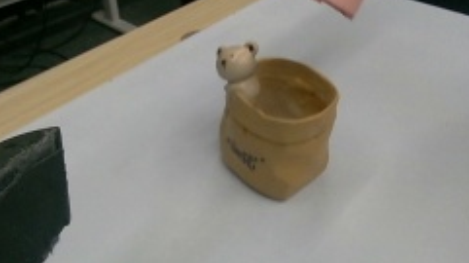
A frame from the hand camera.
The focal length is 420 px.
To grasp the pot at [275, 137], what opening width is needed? 8.1 centimeters
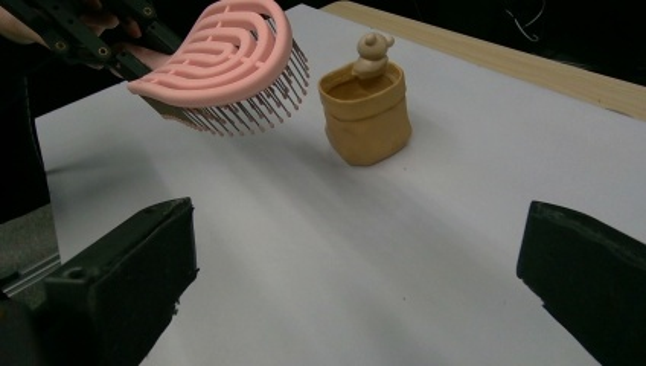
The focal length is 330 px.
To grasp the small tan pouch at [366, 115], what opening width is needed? 7.3 centimeters
